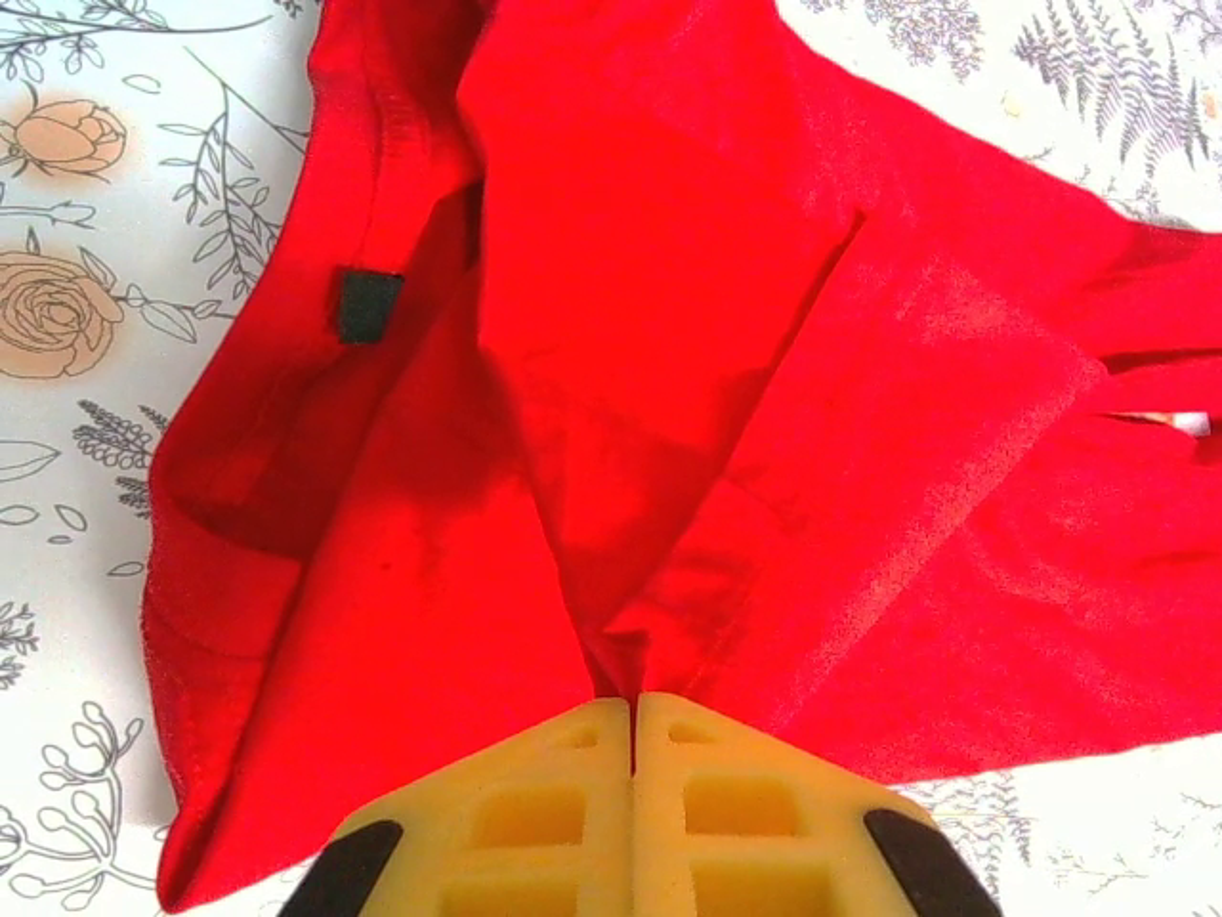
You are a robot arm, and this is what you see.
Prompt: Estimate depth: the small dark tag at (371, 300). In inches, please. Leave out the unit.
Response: 7

